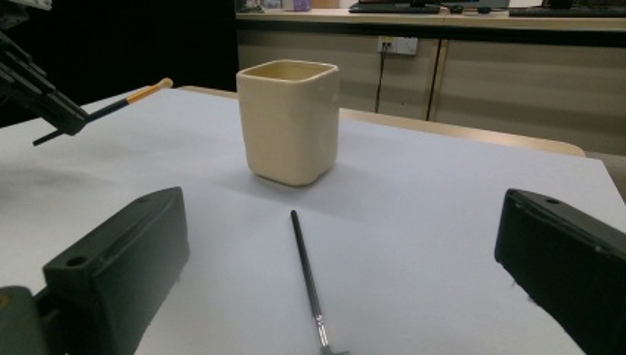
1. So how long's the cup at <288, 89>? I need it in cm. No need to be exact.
14
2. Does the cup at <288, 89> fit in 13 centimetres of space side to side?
Yes
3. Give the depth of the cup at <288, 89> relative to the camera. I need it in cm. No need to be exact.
27
